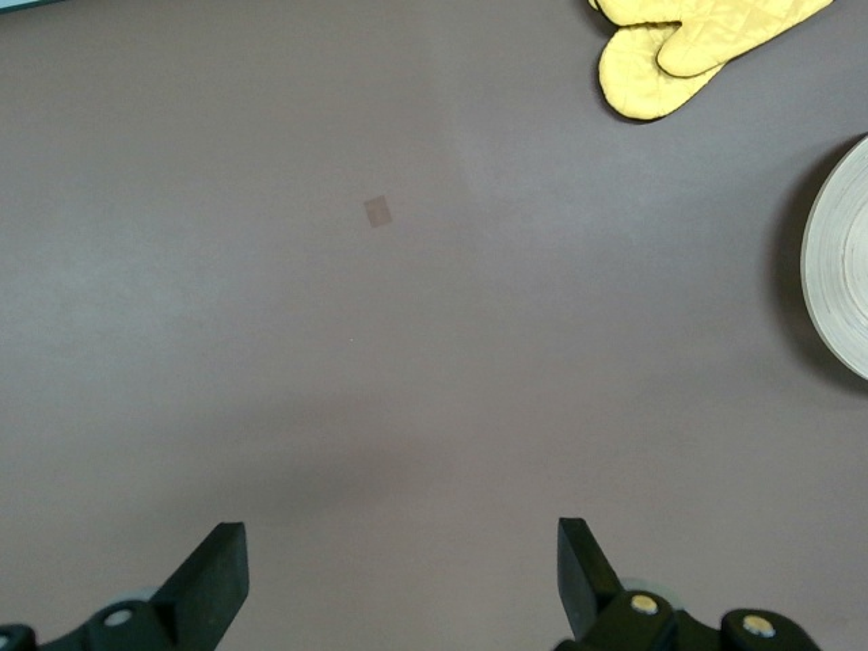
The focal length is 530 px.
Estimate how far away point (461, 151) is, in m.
0.560
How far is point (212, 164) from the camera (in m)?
0.565
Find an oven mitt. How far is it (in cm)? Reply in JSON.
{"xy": [640, 91], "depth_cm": 53.6}
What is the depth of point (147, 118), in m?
0.561
